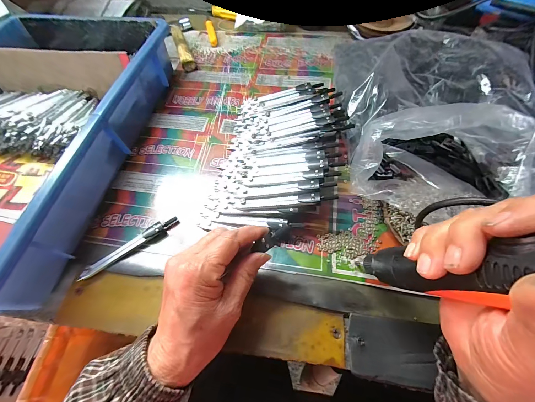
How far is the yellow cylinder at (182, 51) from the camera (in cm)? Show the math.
Endpoints: (171, 25), (192, 71)
True size ≈ 9.7 cm
Size in the image = √((192 - 171)² + (71 - 25)²) = 51 px
Focal length ≈ 240 px
Depth = focal length × true size / size in the image = 240 × 9.7 / 51 = 45.6 cm
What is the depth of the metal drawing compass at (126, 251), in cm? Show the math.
Endpoints: (78, 277), (178, 219)
True size ≈ 13.4 cm
Size in the image = √((178 - 78)² + (277 - 219)²) = 116 px
Depth = focal length × true size / size in the image = 240 × 13.4 / 116 = 27.7 cm
